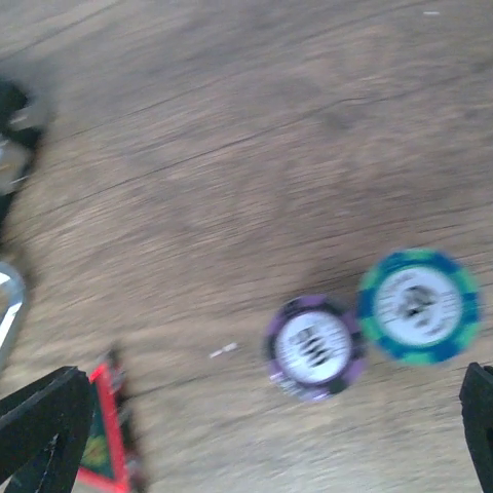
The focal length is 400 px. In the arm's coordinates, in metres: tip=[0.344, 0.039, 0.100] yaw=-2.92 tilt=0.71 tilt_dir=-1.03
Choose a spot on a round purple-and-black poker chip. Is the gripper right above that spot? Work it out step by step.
Round purple-and-black poker chip: pixel (315, 341)
Going straight down, the gripper lands at: (317, 371)
Gap right in the picture: about -0.001 m
Gap up in the picture: about 0.011 m
Picture right, in the arm's axes = (cos(yaw), sin(yaw)) = (cos(-2.92), sin(-2.92)) = (-0.976, -0.220)
Picture up, in the arm's axes = (-sin(yaw), cos(yaw)) = (0.220, -0.976)
Move = gap right * picture right + gap up * picture up = -0.001 * (-0.976, -0.220) + 0.011 * (0.220, -0.976) = (0.003, -0.011) m
Target = tip + move = (0.344, 0.039) + (0.003, -0.011) = (0.347, 0.028) m
Distance to move = sqrt(0.003^2 + (-0.011)^2) = 0.011 m
Lined up (within 0.02 m)? 0.011 < 0.02, so yes
